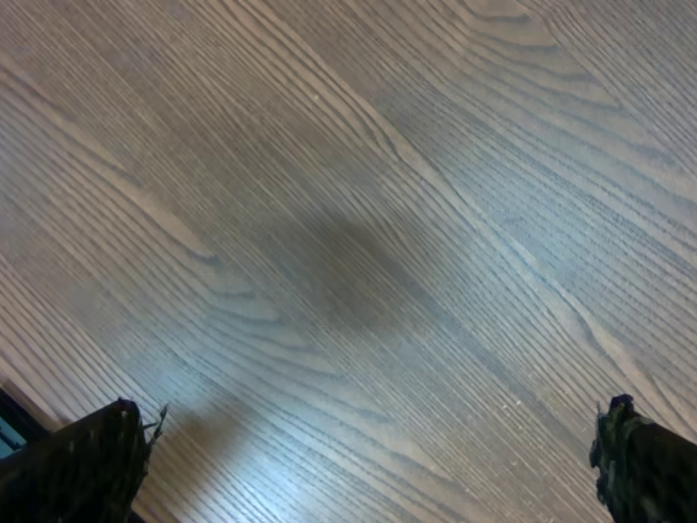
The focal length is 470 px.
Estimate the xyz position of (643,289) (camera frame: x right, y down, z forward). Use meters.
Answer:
(0.219, 0.021, 0.334)

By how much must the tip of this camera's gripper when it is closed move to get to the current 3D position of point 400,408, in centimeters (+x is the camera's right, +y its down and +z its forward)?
(3.5, 8.0, 26.7)

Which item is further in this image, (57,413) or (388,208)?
(57,413)

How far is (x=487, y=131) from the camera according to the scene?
1.110 feet

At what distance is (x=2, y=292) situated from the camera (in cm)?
39.1

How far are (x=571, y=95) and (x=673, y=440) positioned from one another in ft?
1.035

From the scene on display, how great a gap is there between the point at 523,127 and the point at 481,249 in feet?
0.307

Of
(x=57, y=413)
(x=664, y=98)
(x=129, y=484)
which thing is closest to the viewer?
(x=129, y=484)

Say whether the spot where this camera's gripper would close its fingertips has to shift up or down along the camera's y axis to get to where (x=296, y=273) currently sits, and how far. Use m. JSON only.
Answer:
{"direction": "up", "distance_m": 0.025}

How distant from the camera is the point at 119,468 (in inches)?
3.56

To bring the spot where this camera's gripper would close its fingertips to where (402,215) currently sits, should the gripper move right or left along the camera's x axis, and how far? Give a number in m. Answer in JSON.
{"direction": "right", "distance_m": 0.036}

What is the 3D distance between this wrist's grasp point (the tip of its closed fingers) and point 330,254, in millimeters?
267

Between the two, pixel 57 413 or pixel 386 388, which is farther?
pixel 57 413

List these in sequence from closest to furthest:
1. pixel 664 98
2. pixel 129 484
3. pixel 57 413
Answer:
pixel 129 484, pixel 664 98, pixel 57 413

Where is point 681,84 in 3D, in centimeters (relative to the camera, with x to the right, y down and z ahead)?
(23.9, -12.7, 32.0)

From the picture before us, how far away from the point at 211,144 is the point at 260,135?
3.8cm

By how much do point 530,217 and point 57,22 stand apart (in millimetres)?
385

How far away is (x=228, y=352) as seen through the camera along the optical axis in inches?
14.73

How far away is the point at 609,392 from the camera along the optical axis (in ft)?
1.125

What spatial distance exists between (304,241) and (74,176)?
0.186 metres

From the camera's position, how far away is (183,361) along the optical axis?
14.92 inches

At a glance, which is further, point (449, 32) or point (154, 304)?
point (154, 304)

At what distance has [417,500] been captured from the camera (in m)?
0.367

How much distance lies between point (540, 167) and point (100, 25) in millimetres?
346

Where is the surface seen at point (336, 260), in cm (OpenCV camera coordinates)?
(-0.9, -0.1, 35.9)

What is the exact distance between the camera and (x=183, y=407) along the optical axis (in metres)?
0.382

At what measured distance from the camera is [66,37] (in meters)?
0.369
